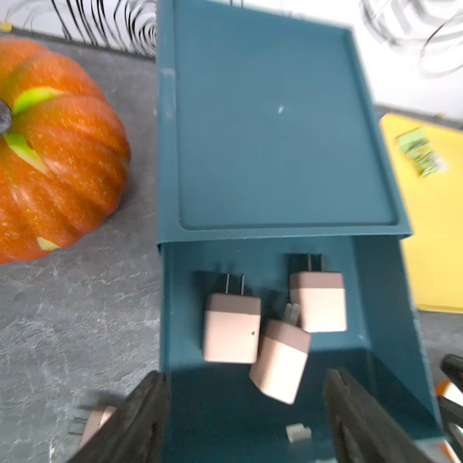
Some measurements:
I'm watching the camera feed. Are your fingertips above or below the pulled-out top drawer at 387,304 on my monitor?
below
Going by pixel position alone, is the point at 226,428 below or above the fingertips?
below
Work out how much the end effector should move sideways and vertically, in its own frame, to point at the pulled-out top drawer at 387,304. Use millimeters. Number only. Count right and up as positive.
[121, -62]
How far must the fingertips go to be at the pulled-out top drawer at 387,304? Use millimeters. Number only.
174
